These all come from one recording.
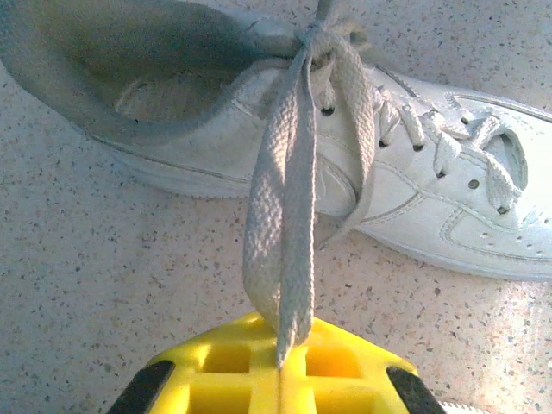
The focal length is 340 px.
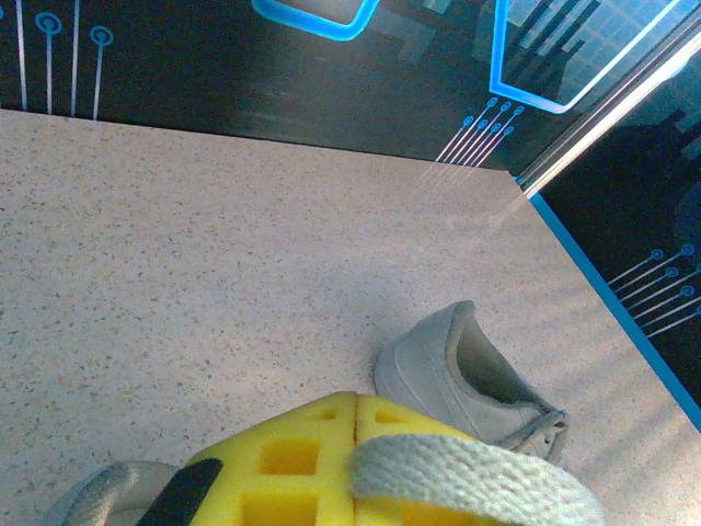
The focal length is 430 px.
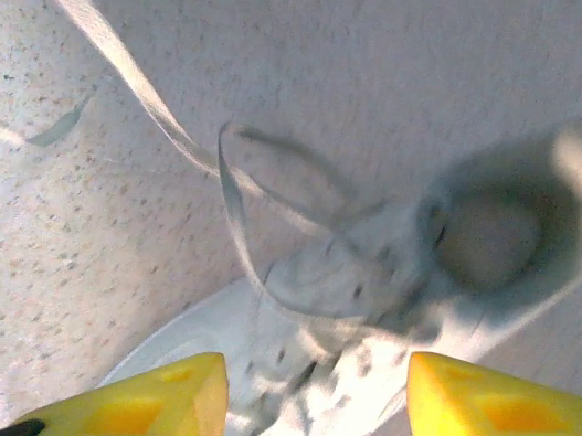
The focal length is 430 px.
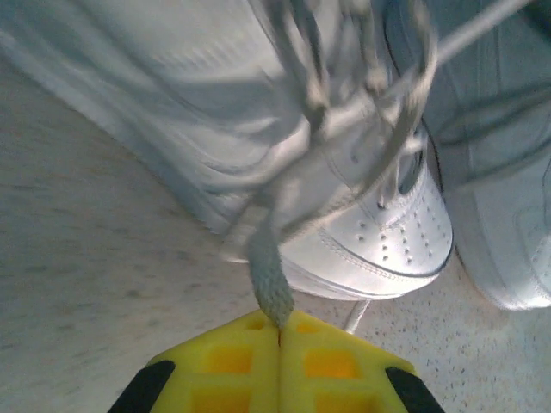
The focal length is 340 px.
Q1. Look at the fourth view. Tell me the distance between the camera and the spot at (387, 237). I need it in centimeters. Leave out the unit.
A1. 15.3

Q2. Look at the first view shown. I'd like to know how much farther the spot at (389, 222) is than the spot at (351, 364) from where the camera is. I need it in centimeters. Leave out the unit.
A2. 7.8

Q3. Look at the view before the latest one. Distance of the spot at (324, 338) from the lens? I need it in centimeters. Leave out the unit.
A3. 15.3

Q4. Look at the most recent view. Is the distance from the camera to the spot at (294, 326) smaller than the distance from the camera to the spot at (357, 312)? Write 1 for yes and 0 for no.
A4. 1

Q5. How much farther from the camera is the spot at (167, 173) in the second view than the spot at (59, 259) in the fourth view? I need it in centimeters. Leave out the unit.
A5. 28.4

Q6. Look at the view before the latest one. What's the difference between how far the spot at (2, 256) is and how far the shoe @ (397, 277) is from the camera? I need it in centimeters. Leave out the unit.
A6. 9.3

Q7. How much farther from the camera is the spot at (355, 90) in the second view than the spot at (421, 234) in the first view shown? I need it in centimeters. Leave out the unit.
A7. 37.8

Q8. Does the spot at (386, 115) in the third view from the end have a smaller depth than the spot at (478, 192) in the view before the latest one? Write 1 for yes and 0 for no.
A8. 0

